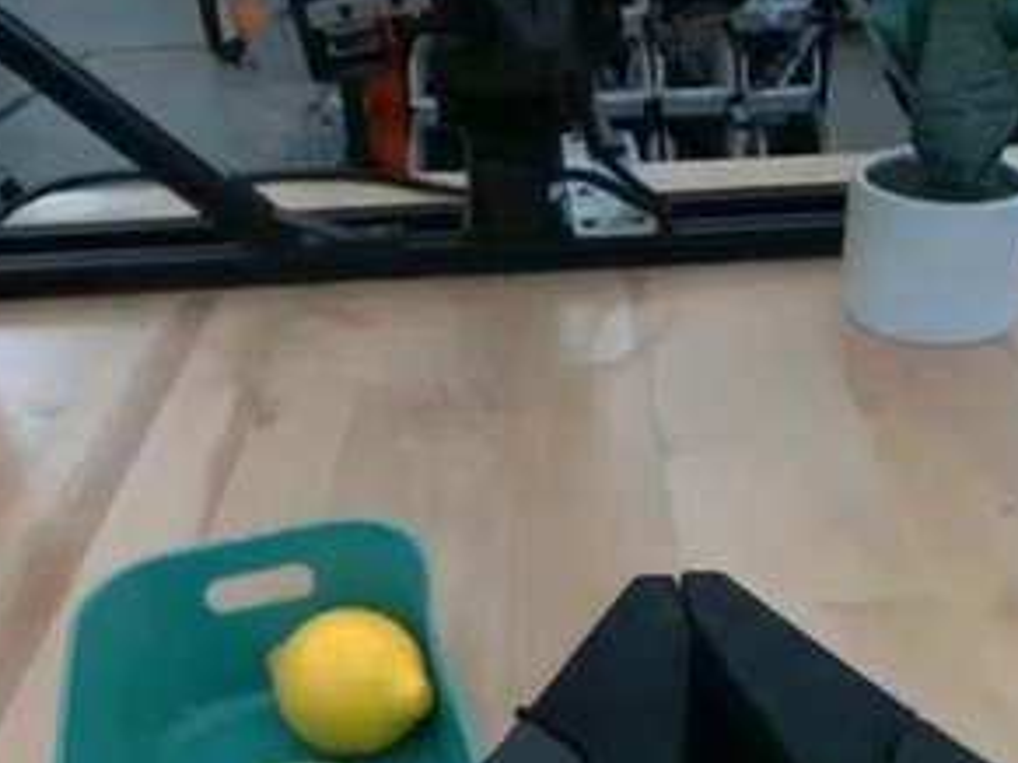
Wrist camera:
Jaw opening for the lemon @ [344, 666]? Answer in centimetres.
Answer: 4.1
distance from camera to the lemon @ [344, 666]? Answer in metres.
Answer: 0.332
